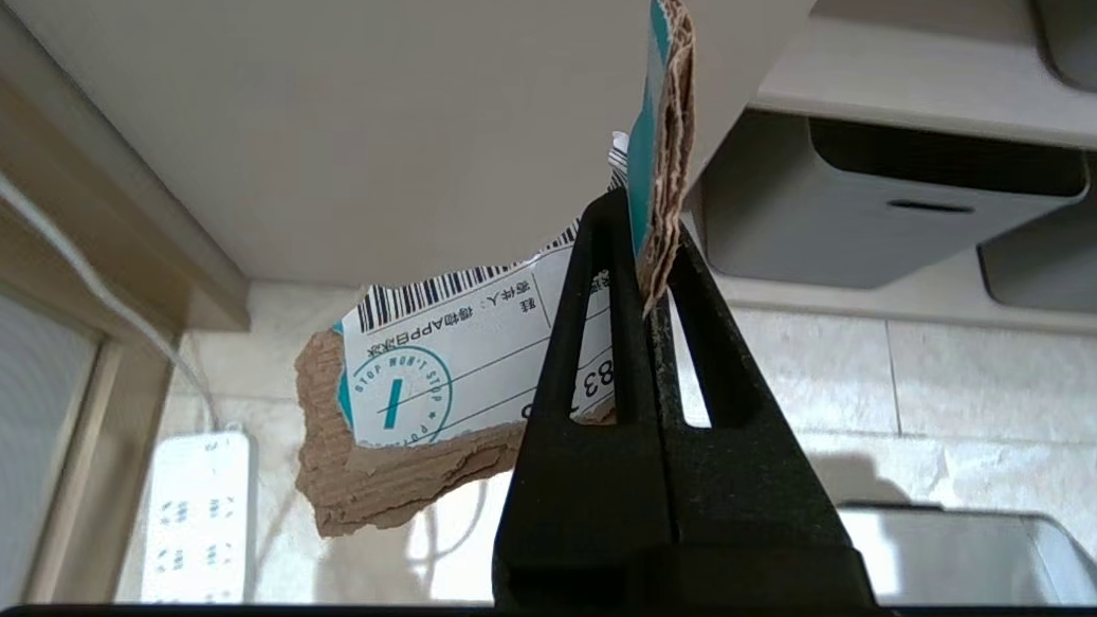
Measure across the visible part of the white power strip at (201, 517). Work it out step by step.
Physical size ≈ 10.0 cm
Edge pixels: (148, 514), (251, 521)
Size in pixels = sqrt((251 - 148)^2 + (521 - 514)^2) = 103 px
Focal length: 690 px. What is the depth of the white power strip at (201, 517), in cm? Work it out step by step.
Depth = focal length * physical size / size in pixels = 690 * 10.0 / 103 = 67.0 cm
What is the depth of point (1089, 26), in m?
0.438
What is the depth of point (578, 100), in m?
0.419
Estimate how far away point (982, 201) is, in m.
0.579
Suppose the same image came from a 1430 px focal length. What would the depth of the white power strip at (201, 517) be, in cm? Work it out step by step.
Depth = focal length * physical size / size in pixels = 1430 * 10.0 / 103 = 138.8 cm
